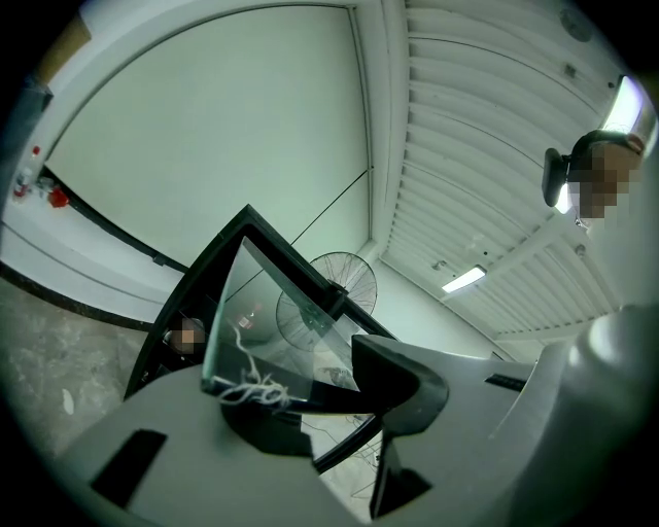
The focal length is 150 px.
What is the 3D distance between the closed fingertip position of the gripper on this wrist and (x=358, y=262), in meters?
1.13

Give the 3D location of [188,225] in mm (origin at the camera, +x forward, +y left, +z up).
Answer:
(719, 834, 218)

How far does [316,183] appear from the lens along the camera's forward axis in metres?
1.34

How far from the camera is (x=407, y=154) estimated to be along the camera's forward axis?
1.58 m

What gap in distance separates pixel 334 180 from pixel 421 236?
196.4cm

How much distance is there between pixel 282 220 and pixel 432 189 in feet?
6.20

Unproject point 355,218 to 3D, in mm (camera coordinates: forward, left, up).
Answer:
(2296, -391, 672)

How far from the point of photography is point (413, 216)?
2.35 meters

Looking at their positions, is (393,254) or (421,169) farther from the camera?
(393,254)

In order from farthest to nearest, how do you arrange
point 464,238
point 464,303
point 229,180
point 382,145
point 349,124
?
point 464,303 > point 464,238 > point 382,145 > point 349,124 > point 229,180

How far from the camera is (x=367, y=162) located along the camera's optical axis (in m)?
1.70

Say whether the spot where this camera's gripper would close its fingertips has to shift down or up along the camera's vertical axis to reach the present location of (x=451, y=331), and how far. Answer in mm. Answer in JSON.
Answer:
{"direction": "down", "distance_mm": 1604}

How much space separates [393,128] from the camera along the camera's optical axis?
4.075ft

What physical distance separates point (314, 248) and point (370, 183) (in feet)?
3.96

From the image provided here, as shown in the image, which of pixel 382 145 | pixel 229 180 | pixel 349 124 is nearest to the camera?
pixel 229 180

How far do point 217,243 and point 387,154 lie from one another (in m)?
1.92

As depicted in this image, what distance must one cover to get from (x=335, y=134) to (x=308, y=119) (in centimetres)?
33.1

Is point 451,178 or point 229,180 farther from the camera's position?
point 451,178

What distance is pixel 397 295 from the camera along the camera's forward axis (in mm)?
3528

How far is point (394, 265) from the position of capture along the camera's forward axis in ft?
12.41

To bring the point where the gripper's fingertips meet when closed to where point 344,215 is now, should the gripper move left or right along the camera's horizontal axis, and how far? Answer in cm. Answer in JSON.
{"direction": "right", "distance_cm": 18.3}

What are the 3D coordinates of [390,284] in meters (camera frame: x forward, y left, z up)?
(3.671, -1.499, -0.543)

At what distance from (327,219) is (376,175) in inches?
36.26

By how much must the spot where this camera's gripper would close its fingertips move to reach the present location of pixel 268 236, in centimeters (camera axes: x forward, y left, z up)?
(28.2, 17.1, 12.4)

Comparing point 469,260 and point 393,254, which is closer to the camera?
point 469,260

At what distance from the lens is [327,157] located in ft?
4.08

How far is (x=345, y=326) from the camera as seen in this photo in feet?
1.43
